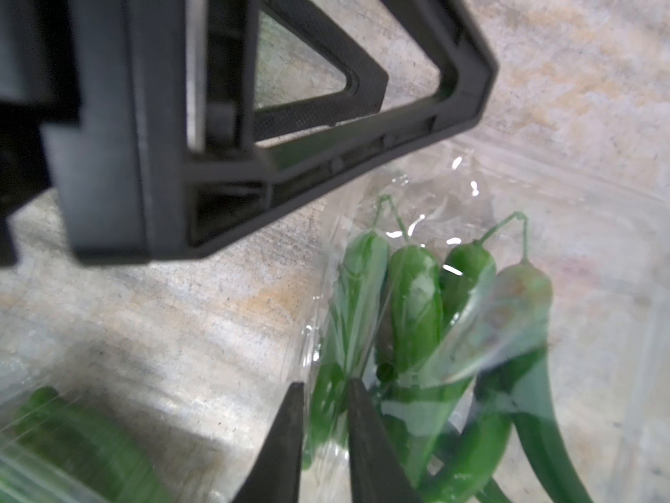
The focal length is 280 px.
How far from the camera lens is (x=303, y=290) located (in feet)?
0.51

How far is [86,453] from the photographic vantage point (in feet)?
0.38

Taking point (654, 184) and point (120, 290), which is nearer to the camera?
point (120, 290)

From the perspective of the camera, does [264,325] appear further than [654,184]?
No

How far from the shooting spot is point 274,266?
152mm

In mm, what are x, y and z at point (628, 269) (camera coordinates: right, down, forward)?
(182, 10, 182)

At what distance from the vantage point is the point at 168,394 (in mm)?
146

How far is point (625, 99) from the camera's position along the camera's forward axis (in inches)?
7.13

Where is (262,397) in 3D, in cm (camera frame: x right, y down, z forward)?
(-3.9, 7.3, 15.3)

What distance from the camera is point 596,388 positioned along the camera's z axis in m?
0.18

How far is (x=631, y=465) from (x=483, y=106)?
0.24 meters

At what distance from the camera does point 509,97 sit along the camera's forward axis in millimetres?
170

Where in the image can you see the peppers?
(411, 296)

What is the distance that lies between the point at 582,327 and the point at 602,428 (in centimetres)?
5.8

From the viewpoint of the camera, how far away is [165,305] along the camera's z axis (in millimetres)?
145

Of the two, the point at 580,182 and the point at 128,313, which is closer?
the point at 128,313

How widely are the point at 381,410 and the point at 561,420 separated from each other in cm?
14.6
